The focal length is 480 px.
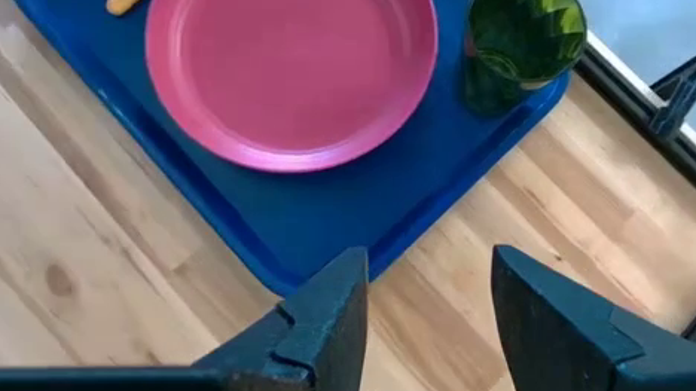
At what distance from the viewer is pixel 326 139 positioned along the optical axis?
16.79 inches

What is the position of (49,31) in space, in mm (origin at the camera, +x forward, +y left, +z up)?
(445, 262, 145)

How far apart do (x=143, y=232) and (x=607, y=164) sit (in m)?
0.425

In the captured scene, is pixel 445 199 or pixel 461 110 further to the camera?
pixel 461 110

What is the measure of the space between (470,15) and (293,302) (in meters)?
0.320

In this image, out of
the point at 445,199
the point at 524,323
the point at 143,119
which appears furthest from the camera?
the point at 143,119

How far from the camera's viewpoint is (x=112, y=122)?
45.5cm

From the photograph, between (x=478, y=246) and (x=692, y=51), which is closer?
(x=478, y=246)

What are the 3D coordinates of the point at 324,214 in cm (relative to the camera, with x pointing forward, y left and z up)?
(43.3, 1.9, -1.7)

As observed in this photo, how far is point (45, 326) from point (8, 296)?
4.1 centimetres

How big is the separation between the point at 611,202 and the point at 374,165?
22.3cm

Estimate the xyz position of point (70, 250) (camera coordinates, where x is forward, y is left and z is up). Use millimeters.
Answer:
(435, 236, -47)

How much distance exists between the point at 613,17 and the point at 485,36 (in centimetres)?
125.8

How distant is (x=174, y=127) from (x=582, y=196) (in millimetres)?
378

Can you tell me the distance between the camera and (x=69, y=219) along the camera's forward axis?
440 mm

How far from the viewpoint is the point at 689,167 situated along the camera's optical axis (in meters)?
0.420

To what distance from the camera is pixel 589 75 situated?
439 mm

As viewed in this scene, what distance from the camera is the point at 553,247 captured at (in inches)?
16.68

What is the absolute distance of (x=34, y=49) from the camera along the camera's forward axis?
46.8cm

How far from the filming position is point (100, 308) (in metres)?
0.426

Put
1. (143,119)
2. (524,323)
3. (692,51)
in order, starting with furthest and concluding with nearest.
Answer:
(692,51) > (143,119) > (524,323)

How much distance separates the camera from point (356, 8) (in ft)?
1.481
